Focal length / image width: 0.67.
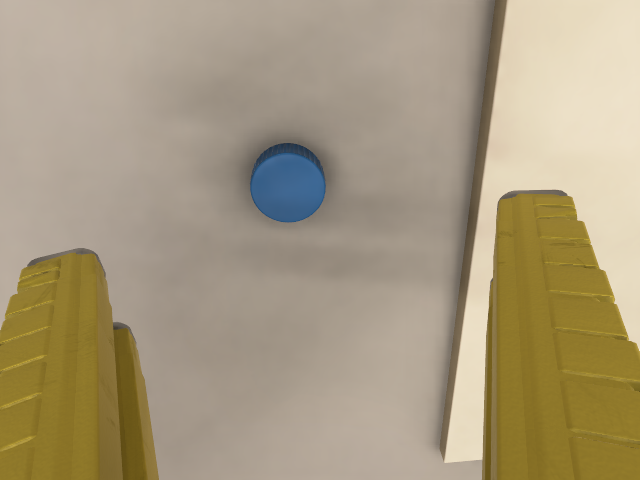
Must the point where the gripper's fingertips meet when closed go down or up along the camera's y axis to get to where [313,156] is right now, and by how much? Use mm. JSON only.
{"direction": "up", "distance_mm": 49}

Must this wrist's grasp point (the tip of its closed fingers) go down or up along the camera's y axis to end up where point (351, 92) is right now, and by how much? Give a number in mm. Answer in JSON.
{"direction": "up", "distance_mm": 76}

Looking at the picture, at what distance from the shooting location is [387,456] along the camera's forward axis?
1.047ft

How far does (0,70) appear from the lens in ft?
0.58

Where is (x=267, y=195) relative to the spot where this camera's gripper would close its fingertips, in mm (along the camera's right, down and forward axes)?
(-18, -32, 49)

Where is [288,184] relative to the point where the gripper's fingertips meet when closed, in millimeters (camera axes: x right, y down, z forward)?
(-9, -36, 47)

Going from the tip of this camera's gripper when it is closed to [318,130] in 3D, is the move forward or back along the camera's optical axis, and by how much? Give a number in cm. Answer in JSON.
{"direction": "forward", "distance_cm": 5.1}

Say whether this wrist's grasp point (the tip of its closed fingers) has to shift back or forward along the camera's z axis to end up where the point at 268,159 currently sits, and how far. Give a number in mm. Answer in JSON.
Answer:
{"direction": "forward", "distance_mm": 41}

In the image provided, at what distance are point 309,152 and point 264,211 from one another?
34 millimetres

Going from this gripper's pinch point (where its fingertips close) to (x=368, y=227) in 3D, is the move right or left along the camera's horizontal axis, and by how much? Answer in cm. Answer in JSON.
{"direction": "right", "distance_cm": 3.0}

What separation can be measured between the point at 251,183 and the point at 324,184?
3.2 centimetres

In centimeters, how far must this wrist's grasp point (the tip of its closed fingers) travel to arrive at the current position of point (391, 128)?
9.0

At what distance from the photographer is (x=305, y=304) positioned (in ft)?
0.81

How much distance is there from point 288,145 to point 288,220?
0.112ft

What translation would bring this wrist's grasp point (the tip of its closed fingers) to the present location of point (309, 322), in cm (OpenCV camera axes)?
(-0.1, 3.6, 10.6)

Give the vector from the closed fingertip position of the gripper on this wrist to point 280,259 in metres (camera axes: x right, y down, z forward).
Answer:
(-0.016, -0.001, 0.084)

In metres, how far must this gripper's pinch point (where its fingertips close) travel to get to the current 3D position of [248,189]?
0.08

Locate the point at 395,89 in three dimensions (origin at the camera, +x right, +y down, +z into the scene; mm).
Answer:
(33, -66, 191)

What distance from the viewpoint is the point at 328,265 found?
23.4cm

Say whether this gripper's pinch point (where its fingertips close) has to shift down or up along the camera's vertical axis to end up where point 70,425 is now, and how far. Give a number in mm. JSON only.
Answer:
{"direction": "down", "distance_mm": 21}
